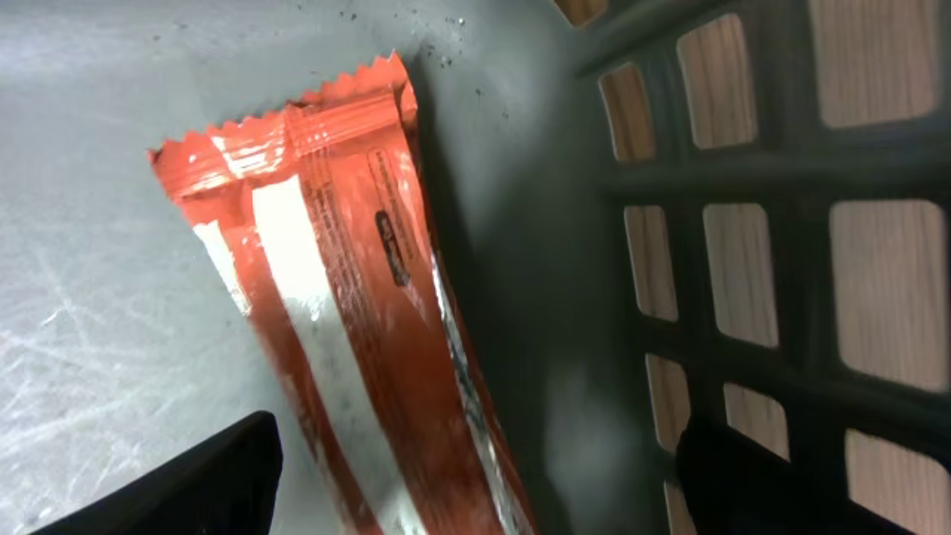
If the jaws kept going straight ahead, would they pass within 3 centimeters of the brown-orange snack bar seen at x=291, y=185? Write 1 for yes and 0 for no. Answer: 0
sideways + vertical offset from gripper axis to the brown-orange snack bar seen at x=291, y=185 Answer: 33 millimeters to the left, 47 millimeters up
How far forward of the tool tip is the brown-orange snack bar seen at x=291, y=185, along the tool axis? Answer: 14 millimeters
